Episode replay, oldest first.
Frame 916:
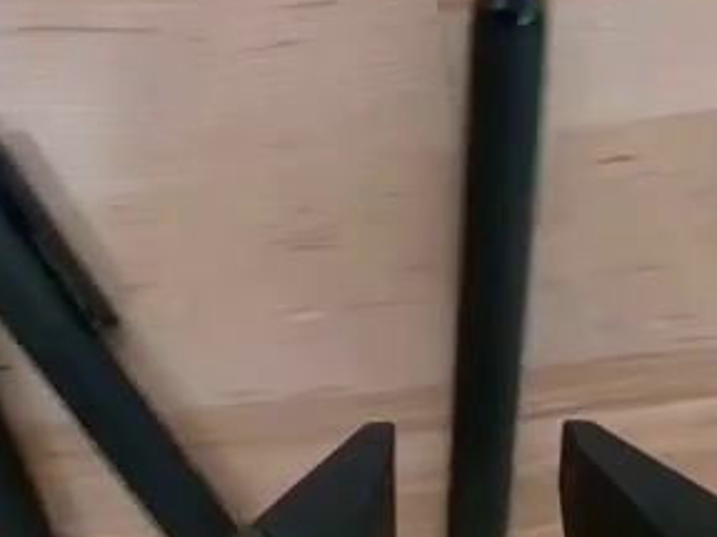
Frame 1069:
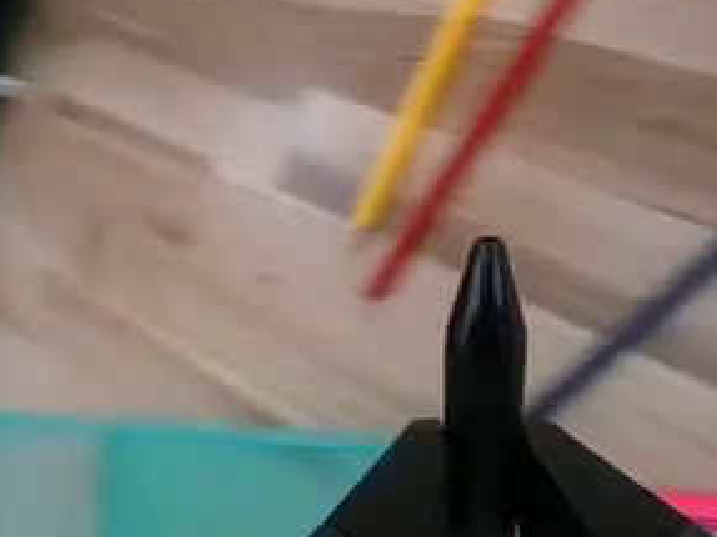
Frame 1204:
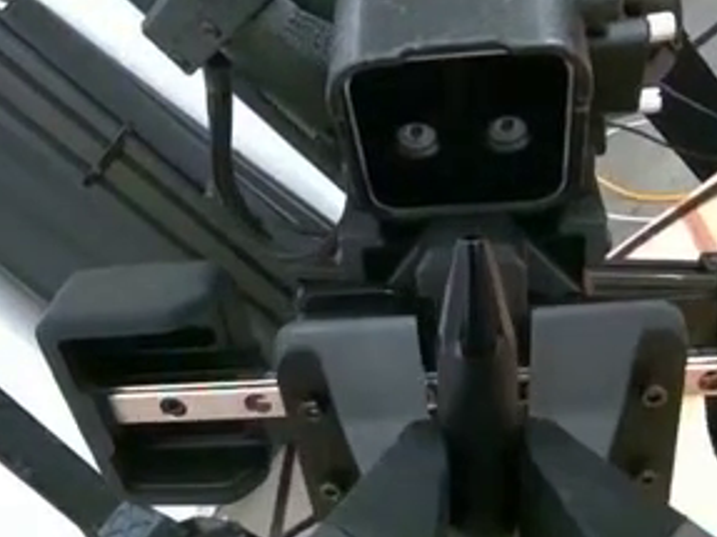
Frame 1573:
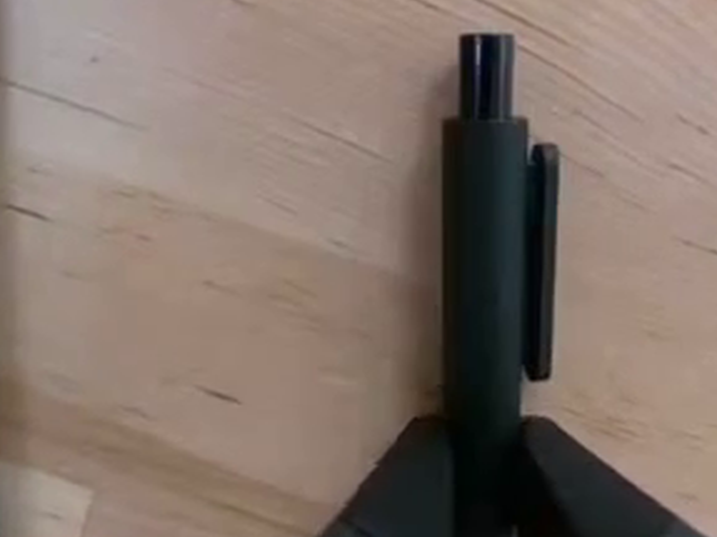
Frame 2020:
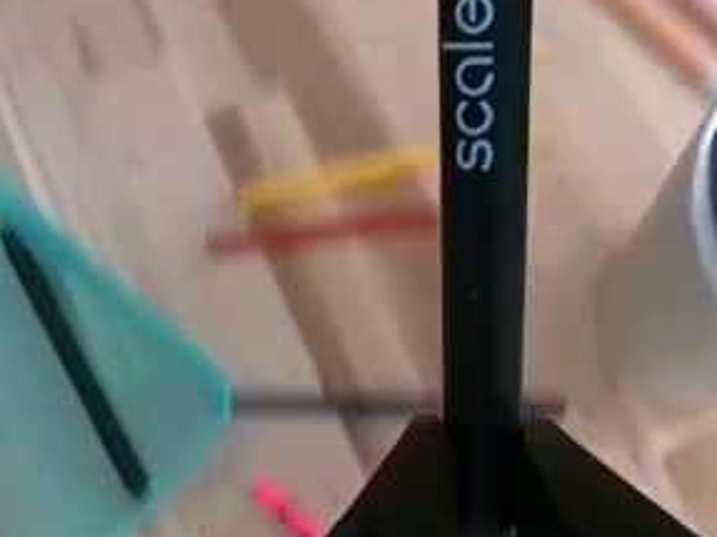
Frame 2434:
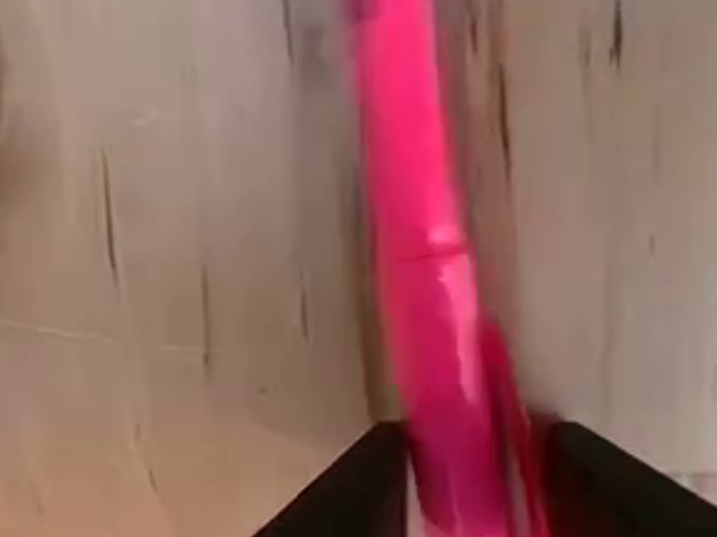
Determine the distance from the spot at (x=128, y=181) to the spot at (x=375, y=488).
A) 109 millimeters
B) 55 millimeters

B

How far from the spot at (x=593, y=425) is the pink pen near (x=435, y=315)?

26 millimeters

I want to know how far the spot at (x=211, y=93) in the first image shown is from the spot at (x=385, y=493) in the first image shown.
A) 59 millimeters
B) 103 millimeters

A

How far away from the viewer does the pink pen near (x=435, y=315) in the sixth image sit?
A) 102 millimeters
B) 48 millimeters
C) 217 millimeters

A

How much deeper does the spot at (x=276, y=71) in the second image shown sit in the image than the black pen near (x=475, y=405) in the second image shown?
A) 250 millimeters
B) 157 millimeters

A

